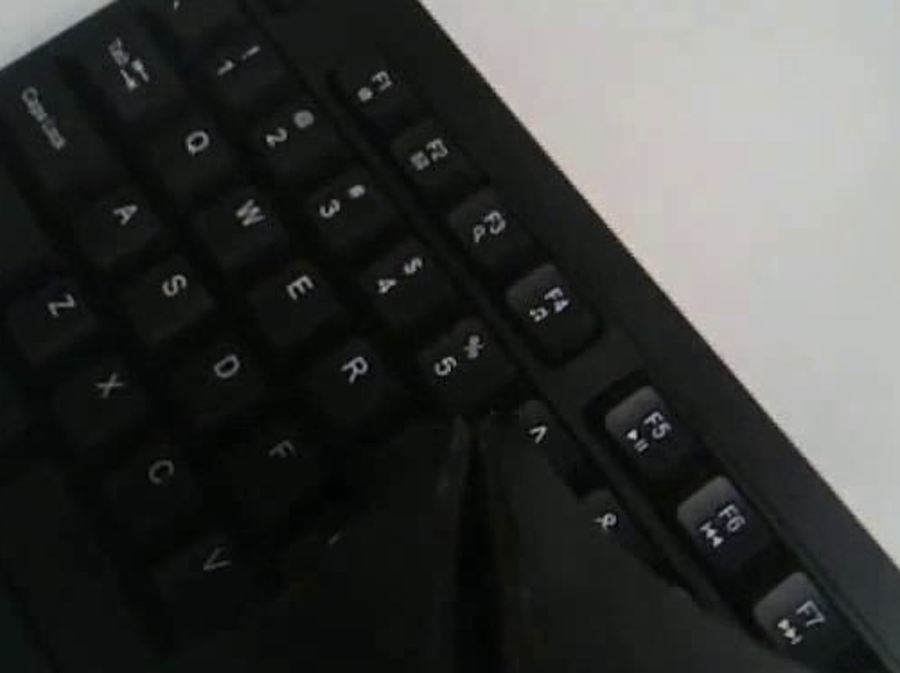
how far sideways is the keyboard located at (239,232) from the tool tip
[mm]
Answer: 43 left
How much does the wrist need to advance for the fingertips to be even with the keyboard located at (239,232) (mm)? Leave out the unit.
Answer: 62
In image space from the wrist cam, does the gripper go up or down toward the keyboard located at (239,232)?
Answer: up
